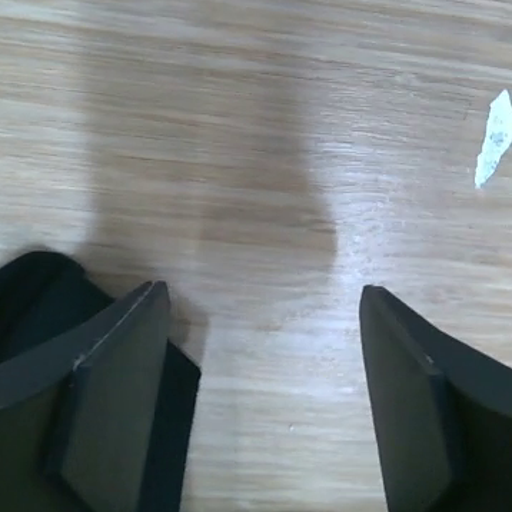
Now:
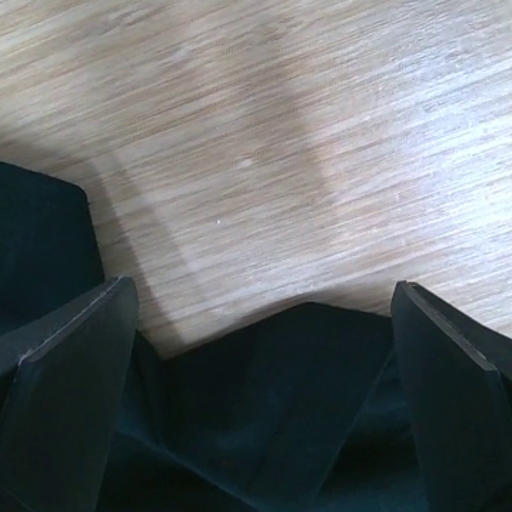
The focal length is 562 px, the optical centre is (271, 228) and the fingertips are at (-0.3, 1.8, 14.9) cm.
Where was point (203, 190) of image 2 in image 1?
[292, 397]
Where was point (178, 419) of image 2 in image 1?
out of view
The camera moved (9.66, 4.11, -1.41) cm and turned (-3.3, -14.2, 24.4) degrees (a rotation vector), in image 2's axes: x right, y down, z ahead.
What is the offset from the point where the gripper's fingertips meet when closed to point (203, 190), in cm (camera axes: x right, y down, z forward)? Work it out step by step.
In image 1: (292, 397)
Lens distortion: small
With the camera's turn undone = (292, 397) rotated by (3.3, 14.2, -24.4) degrees = (496, 317)
Disparity in x = 496 - 203 = 293 px
Pixels from centre = 496 - 271 = 225 px
Depth = (focal length × move right - pixels from centre × move ahead) / disparity = (562 × 9.66 - 225 × (-1.41)) / 293 = (5428.92 - (-317.25)) / 293 = 5746.17 / 293 = 19.6 cm
Right of the camera = (x - centre x) × depth / focal length = (203 - 271) × 19.6 / 562 = -2.4 cm
Down from the camera = (y - centre y) × depth / focal length = (190 - 228) × 19.6 / 562 = -1.3 cm
From the fingertips = (right, down, depth) - fingertips = (-2.4, -1.3, 19.6) - (-0.3, 1.8, 14.9) = (-2.1, -3.1, 4.7) cm
Between the fingers? no
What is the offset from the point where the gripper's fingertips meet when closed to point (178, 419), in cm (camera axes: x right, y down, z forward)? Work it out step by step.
In image 1: out of view, so can't triangulate
Depth by eye ≈ 18.9 cm
Right of the camera = (x - centre x) × depth / focal length = (178 - 271) × 18.9 / 562 = -3.1 cm
Down from the camera = (y - centre y) × depth / focal length = (419 - 228) × 18.9 / 562 = 6.4 cm
From the fingertips = (right, down, depth) - fingertips = (-3.1, 6.4, 18.9) - (-0.3, 1.8, 14.9) = (-2.8, 4.6, 4.0) cm
Between the fingers? no
